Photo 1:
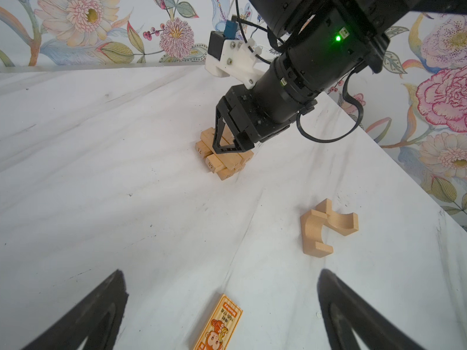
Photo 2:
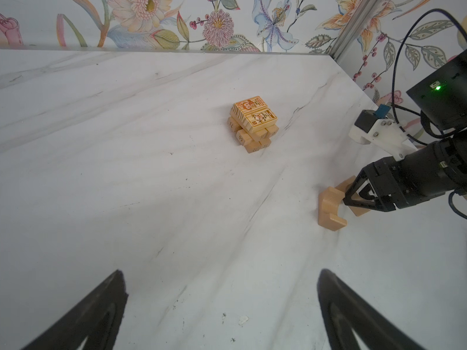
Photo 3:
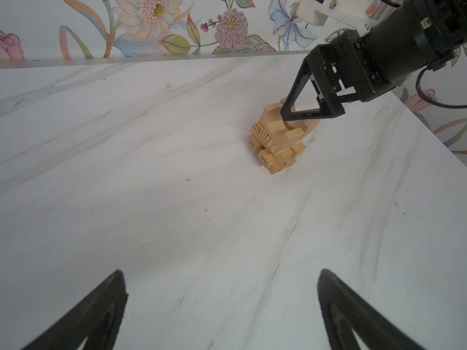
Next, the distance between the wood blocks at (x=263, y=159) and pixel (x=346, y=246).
About 17.5 cm.
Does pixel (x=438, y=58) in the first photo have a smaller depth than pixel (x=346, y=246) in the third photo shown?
No.
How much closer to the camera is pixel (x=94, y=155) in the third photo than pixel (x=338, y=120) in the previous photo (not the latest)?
22.5 cm.
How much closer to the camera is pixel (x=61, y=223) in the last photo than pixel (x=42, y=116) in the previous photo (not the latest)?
6.3 cm.
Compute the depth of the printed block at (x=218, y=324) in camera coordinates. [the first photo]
About 21.8 cm.
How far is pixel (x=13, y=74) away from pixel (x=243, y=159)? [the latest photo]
About 42.1 cm.
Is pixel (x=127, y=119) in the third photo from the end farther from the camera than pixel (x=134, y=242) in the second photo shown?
Yes.
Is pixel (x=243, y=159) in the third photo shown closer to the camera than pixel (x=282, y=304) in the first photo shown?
No.
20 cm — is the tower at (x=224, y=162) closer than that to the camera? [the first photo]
No.
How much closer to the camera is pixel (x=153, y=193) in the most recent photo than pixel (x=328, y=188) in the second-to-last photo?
7.0 cm.
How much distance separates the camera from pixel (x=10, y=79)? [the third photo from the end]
About 30.3 cm.
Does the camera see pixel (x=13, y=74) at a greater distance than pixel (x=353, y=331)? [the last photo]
Yes.
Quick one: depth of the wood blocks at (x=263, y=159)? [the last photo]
About 32.5 cm.
